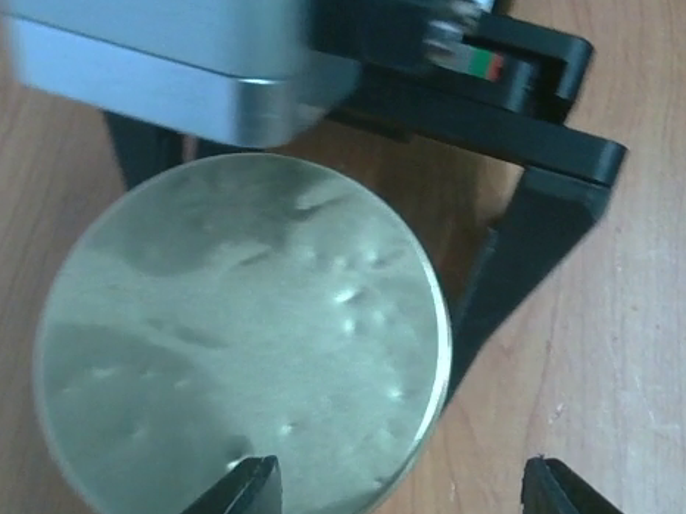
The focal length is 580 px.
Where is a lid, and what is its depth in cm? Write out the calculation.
Position in the image: (237, 376)
Endpoints: (37, 331), (449, 368)
Size in pixels = √((449 − 37)² + (368 − 331)²) = 414 px
True size ≈ 8.2 cm
Distance = focal length × true size ÷ size in pixels = 580 × 8.2 ÷ 414 = 11.5 cm
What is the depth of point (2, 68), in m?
0.21
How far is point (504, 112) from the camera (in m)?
0.12
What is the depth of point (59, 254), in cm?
19.1
